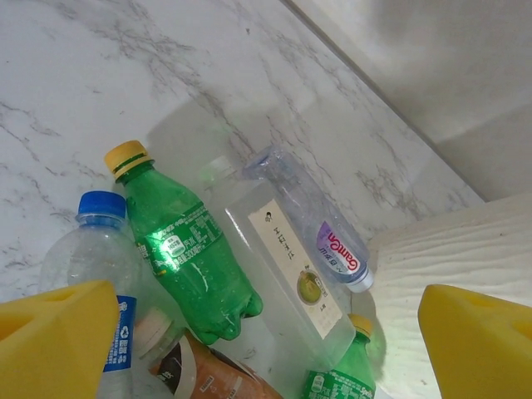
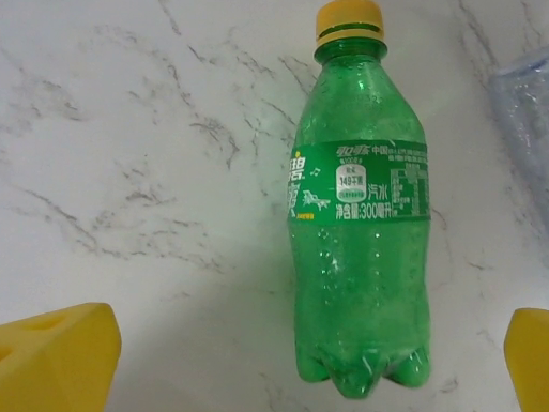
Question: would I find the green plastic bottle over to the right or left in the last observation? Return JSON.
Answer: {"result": "right"}

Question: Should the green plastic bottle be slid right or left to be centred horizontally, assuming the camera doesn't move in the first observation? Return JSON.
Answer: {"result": "right"}

